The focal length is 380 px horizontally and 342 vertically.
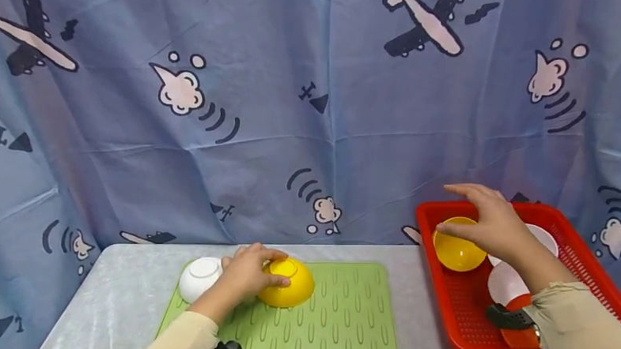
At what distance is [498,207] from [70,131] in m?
0.735

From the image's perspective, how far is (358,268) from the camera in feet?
2.356

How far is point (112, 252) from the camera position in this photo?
795 millimetres

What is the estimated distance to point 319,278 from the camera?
2.320 ft

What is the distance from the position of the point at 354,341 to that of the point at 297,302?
128mm

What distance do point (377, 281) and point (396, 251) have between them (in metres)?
0.095

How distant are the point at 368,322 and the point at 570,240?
392 millimetres

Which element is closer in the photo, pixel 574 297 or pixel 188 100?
pixel 574 297

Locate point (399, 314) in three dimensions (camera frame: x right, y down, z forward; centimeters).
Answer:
(15.6, 27.3, 63.9)

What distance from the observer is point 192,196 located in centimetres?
73.6

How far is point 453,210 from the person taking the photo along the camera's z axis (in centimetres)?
72.6

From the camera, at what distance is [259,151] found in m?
0.711

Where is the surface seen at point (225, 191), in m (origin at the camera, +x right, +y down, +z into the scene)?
(-0.167, 0.038, 0.735)

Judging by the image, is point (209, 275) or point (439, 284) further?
point (209, 275)

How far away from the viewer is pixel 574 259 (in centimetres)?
64.3

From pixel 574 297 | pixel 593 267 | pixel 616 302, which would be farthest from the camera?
pixel 593 267

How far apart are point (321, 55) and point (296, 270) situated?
1.306 feet

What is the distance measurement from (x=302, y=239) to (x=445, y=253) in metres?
0.287

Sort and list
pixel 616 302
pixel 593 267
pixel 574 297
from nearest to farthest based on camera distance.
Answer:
1. pixel 574 297
2. pixel 616 302
3. pixel 593 267

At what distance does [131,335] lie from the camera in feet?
2.020

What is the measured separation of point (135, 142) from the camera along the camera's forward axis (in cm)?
69.2

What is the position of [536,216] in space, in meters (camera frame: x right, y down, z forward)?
(0.436, 0.091, 0.734)

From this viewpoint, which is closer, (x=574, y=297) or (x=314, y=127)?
(x=574, y=297)
